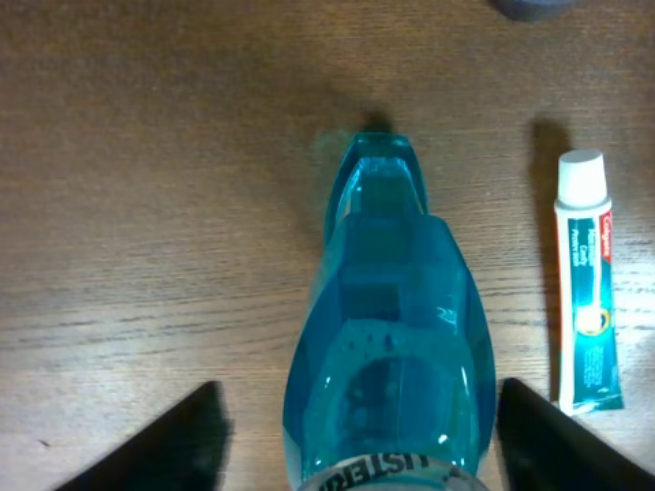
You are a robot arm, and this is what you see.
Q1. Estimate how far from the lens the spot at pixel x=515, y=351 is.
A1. 221 mm

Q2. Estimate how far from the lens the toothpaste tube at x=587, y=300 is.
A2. 185 mm

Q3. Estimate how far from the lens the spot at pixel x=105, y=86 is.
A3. 186 mm

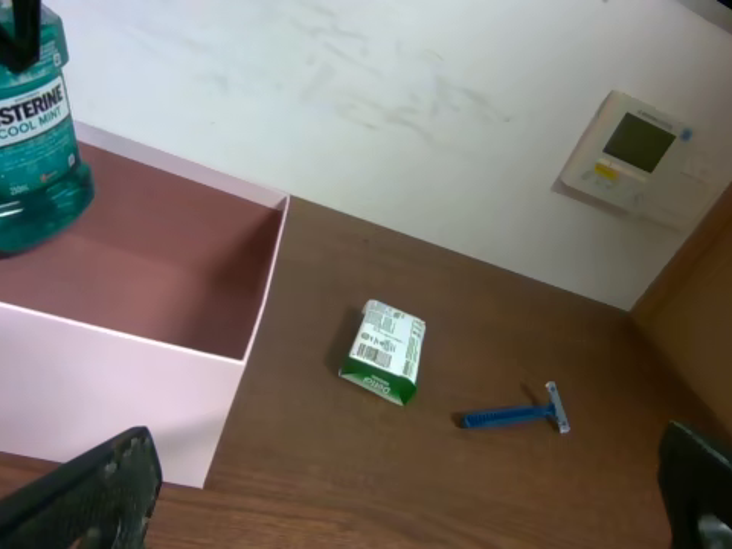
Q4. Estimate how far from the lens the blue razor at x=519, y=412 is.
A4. 408 mm

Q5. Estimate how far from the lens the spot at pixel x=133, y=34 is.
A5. 517 mm

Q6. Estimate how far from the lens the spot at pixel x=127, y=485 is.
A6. 90 mm

